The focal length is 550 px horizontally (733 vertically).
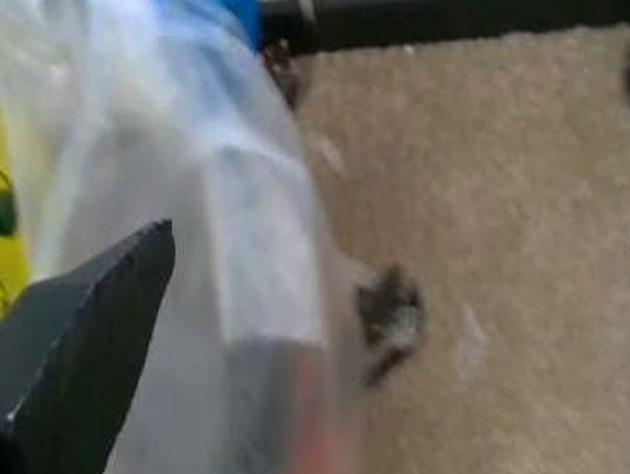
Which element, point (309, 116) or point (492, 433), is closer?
point (492, 433)

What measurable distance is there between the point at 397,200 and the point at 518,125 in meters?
0.106

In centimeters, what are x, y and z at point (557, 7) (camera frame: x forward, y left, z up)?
(42.4, -19.1, 13.5)

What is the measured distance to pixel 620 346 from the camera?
1.221ft

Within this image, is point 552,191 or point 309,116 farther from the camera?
point 309,116

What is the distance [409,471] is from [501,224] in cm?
15.4

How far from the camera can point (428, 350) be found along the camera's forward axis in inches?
15.77

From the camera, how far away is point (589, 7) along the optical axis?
0.418 m

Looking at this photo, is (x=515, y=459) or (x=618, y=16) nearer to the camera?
(x=515, y=459)

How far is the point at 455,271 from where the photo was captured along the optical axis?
0.412m

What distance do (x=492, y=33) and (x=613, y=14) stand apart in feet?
0.305

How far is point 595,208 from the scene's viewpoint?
40.2cm

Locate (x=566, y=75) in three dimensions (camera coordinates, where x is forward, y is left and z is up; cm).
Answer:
(43.3, -20.2, 9.7)

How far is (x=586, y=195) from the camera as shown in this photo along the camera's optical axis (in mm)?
406

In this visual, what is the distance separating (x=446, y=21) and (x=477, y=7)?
0.085ft

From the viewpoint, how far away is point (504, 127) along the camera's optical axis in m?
0.434

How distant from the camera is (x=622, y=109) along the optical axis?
0.416 metres

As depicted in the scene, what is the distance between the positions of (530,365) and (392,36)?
22.9cm

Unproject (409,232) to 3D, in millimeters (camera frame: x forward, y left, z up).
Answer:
(429, -74, 2)

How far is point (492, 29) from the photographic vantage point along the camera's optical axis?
1.467ft

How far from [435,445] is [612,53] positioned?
271 millimetres
